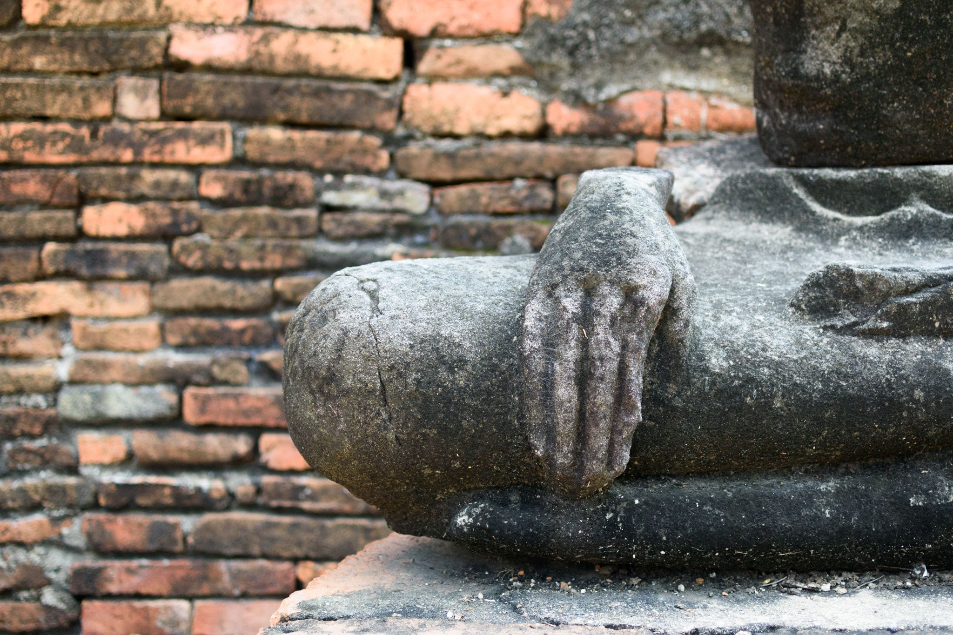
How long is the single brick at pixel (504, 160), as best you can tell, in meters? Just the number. 0.29
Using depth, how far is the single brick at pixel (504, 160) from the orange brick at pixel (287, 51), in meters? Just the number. 0.29
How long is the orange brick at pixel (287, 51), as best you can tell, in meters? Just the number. 0.28
